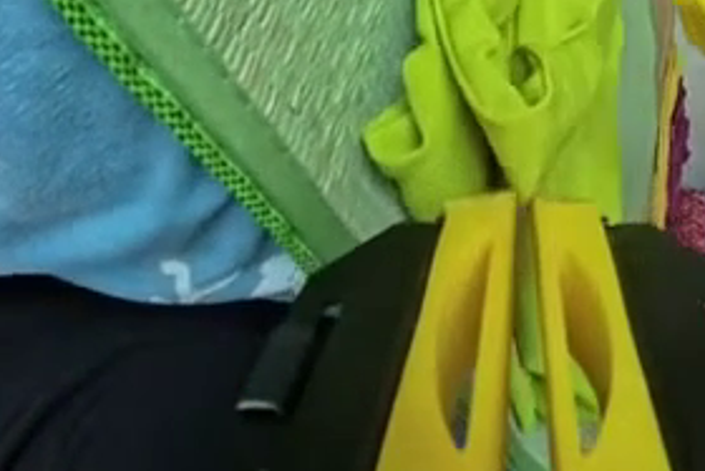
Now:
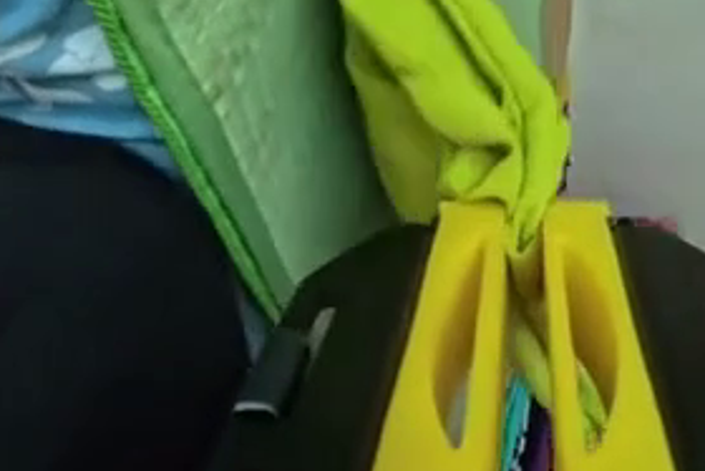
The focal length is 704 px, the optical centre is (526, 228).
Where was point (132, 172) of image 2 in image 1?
hidden
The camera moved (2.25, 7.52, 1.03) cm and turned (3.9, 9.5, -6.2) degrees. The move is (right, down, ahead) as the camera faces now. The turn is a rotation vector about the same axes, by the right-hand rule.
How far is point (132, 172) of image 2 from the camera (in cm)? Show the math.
In image 1: hidden, so can't triangulate
Depth ≈ 23.4 cm
